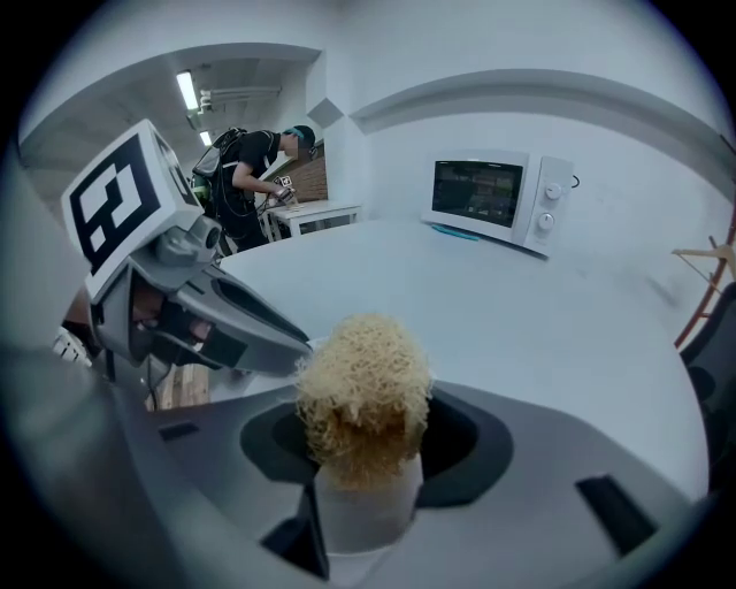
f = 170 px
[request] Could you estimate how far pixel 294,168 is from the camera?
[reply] Roughly 220.7 cm.
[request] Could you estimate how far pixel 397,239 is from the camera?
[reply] Roughly 44.2 cm.
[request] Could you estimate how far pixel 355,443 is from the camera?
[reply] Roughly 7.1 cm.
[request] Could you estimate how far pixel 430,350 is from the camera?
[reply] Roughly 15.5 cm.
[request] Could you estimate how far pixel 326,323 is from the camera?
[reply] Roughly 19.1 cm.
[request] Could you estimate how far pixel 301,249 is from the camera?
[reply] Roughly 40.4 cm.
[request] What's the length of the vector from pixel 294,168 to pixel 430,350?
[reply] Roughly 311.9 cm.
